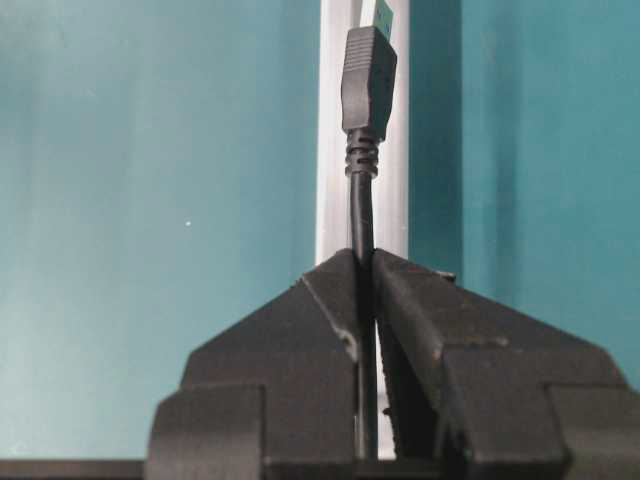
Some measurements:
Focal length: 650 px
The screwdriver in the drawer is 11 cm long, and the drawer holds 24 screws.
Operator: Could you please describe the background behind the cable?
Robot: It is a smooth blue-green surface with a silver strip running along it.
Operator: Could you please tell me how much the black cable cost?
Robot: I can't tell its price from the photo.
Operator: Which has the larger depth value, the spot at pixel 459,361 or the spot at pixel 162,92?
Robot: spot at pixel 162,92
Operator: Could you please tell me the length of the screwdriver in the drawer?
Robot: 11 cm.
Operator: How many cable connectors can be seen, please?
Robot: One.
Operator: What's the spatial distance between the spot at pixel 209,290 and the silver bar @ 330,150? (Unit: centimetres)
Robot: 6.7
